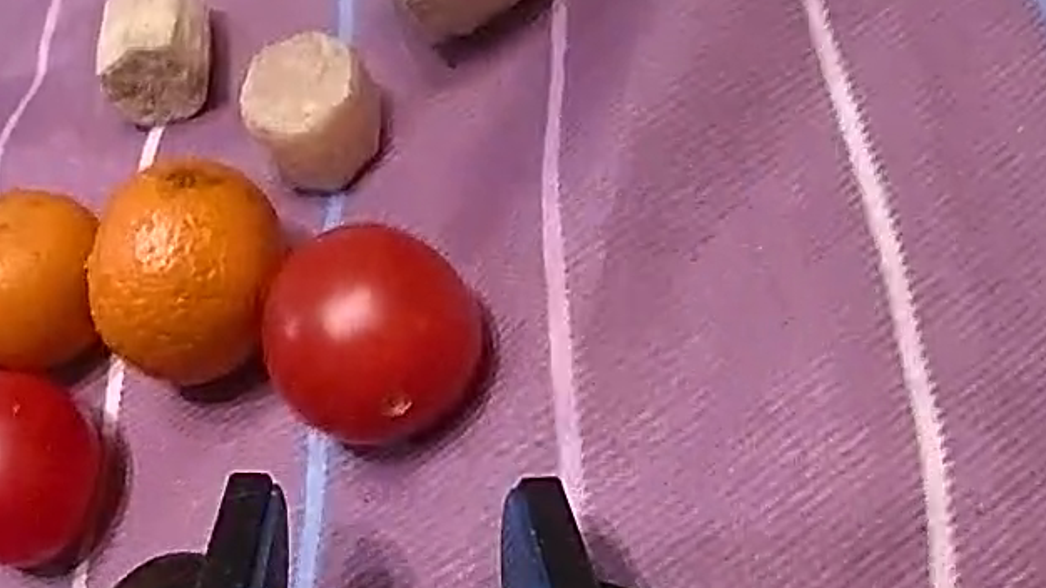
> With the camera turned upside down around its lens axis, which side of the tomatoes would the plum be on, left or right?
Right.
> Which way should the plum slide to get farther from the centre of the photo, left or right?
Left.
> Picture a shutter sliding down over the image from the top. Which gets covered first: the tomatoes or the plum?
The tomatoes.
